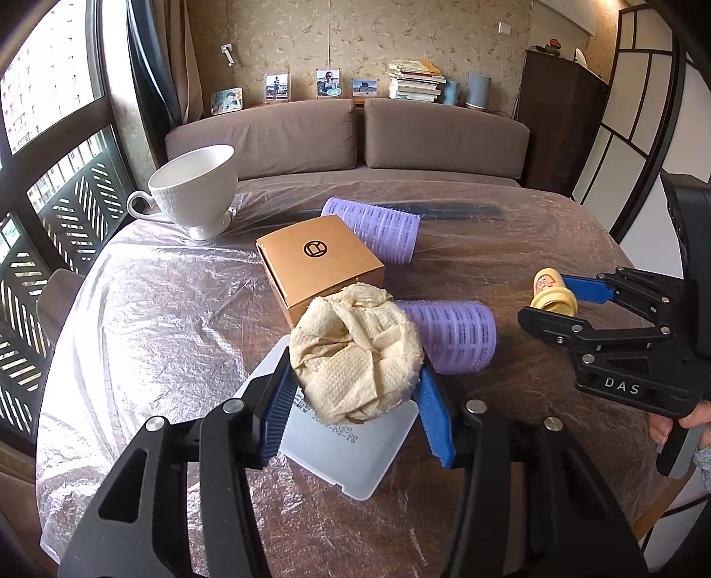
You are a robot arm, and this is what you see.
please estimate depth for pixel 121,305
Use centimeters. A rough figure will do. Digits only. 17
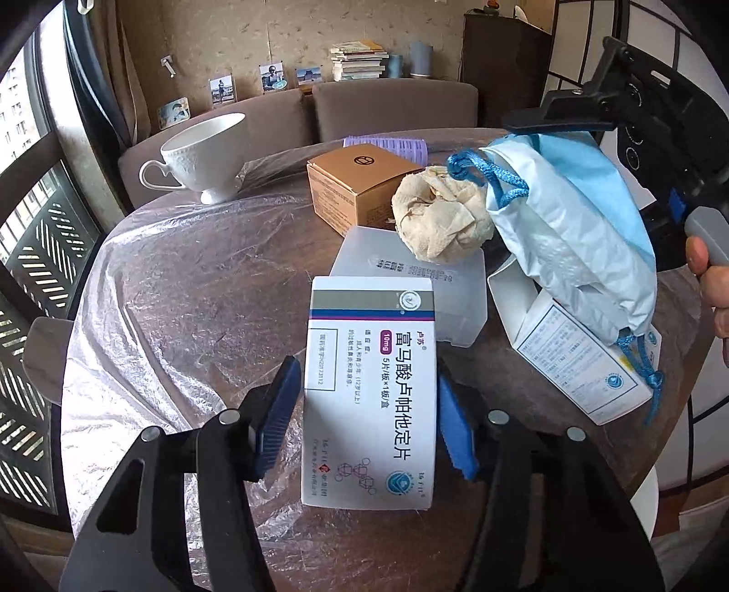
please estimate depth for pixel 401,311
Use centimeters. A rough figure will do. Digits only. 11
